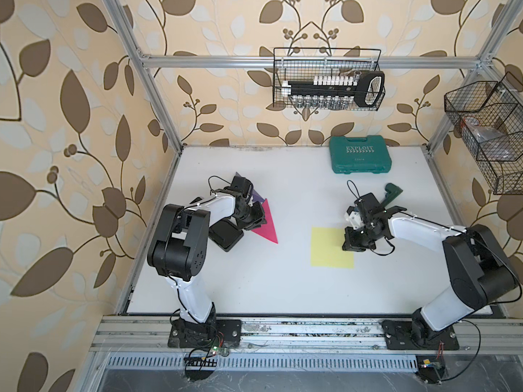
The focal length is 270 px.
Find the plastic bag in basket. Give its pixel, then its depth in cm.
(492, 144), 71.1 cm
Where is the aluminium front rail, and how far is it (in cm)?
(335, 335), 75.9 cm
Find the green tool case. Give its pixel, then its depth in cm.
(359, 153), 113.8 cm
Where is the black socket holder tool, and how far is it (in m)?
(363, 88), 0.855 m
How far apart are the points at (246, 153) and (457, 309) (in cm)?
94.1
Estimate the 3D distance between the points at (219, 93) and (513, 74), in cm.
97.9
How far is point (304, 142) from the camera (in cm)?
125.1
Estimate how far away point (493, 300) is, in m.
0.449
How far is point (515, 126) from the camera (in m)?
0.765
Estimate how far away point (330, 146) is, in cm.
119.4
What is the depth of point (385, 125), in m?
1.170
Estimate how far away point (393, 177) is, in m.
1.115
